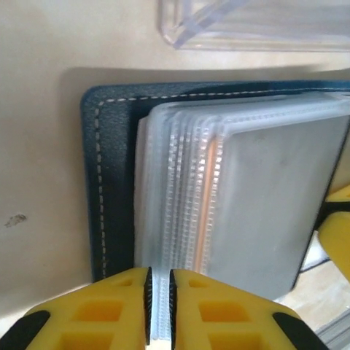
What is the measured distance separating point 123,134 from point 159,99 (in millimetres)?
13

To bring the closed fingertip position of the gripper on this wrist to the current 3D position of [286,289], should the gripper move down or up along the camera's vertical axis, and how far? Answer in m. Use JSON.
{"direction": "down", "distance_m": 0.019}

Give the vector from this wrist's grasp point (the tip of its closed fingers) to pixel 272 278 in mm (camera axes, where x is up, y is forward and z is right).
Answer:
(-9, 31, 46)

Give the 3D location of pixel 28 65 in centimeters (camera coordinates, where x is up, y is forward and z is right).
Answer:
(2.4, 6.0, -3.2)

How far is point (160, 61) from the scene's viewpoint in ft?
0.24

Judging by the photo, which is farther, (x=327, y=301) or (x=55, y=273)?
(x=327, y=301)

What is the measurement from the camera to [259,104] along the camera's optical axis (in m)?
0.09

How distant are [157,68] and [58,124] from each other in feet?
0.10

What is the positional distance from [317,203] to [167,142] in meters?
0.08

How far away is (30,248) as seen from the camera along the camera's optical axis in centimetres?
7.9

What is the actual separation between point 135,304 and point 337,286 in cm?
19.6

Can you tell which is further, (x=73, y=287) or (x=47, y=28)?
(x=73, y=287)

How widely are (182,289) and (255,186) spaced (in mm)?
40

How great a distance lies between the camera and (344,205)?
12.6 cm

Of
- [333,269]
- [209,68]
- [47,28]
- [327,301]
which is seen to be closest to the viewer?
[47,28]

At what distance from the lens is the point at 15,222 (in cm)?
7.3

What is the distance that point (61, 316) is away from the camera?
0.06 metres

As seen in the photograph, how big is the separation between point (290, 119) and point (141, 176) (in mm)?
48

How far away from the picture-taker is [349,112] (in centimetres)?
10.3

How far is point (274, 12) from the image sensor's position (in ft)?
0.28

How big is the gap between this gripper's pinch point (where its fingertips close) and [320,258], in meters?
0.12

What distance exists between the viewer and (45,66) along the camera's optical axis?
6.2 centimetres

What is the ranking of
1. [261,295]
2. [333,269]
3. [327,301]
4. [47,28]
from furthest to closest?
[327,301]
[333,269]
[261,295]
[47,28]

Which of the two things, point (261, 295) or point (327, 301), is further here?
point (327, 301)

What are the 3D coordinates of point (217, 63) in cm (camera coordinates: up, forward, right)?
(3.2, 8.3, 1.2)

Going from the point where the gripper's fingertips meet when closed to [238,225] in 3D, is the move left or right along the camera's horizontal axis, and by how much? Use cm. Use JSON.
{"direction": "right", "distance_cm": 2.5}

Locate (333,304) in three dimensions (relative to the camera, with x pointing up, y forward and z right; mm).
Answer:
(-99, 223, 121)
